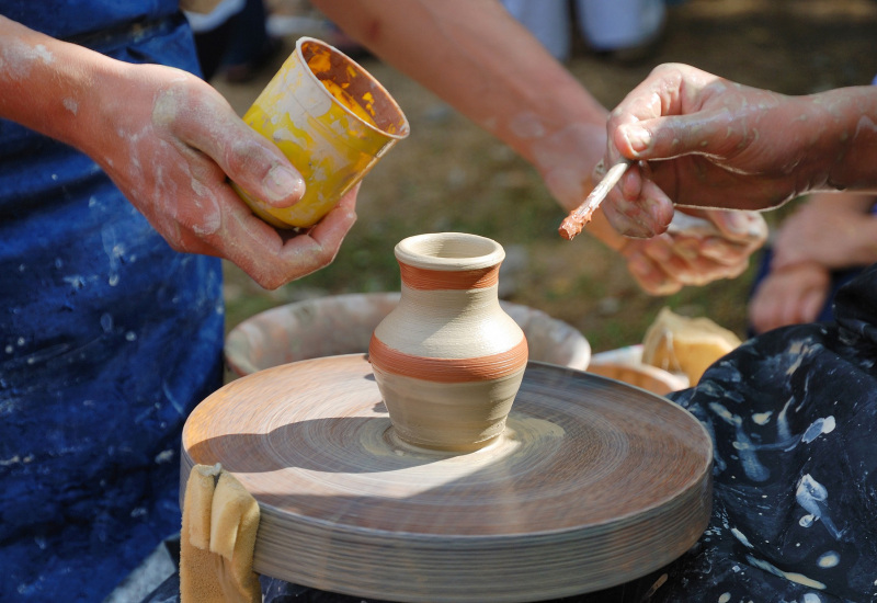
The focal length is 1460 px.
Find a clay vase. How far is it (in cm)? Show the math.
Pixel: (447, 344)
Opposite edges: (447, 450), (450, 232)
Span in the image = sqrt((450 - 447)^2 + (450 - 232)^2) = 218 px
True span: about 10.3 cm
Depth = focal length * true span / span in the image = 1460 * 10.3 / 218 = 69.0 cm
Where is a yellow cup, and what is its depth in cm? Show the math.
Pixel: (322, 127)
Opposite edges: (298, 226), (342, 53)
Span in the image = sqrt((342 - 298)^2 + (226 - 53)^2) = 179 px
True span: about 8.7 cm
Depth = focal length * true span / span in the image = 1460 * 8.7 / 179 = 71.0 cm
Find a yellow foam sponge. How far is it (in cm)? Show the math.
Pixel: (685, 343)
Opposite edges: (642, 342), (739, 344)
Span in the image = sqrt((739 - 642)^2 + (344 - 342)^2) = 97 px
True span: about 7.4 cm
Depth = focal length * true span / span in the image = 1460 * 7.4 / 97 = 111.4 cm
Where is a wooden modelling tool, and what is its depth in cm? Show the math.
Pixel: (592, 202)
Opposite edges: (562, 236), (627, 160)
Span in the image = sqrt((627 - 562)^2 + (236 - 160)^2) = 100 px
True span: about 4.8 cm
Depth = focal length * true span / span in the image = 1460 * 4.8 / 100 = 70.1 cm
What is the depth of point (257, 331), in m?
0.987
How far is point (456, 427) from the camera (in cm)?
69.4
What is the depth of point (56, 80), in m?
0.715
